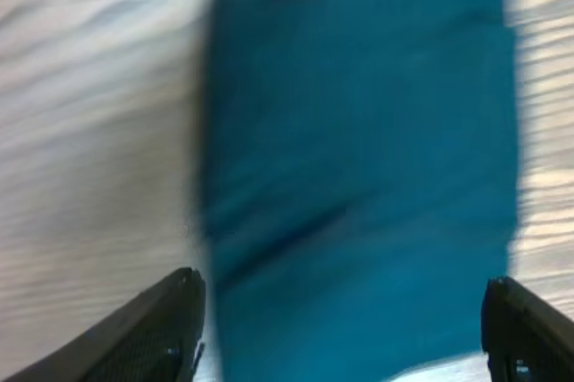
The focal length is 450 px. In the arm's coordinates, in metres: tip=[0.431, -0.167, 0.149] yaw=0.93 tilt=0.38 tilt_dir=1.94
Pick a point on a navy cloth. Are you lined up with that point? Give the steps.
Navy cloth: at (360, 171)
Where the gripper would land: (287, 162)
Gap right in the image ≈ 0.038 m
Gap up in the image ≈ -0.006 m
Image right, in the arm's axes = (cos(yaw), sin(yaw)) = (cos(0.93), sin(0.93)) = (0.598, 0.802)
Image up, in the arm's axes = (-sin(yaw), cos(yaw)) = (-0.802, 0.598)
Move = gap right * image right + gap up * image up = 0.038 * (0.598, 0.802) + (-0.006) * (-0.802, 0.598) = (0.028, 0.027) m
Goal = tip + move = (0.431, -0.167) + (0.028, 0.027) = (0.459, -0.140) m
Length of the move = sqrt(0.028^2 + 0.027^2) = 0.039 m
Lined up (within 0.02 m)? 0.039 >= 0.02, so no
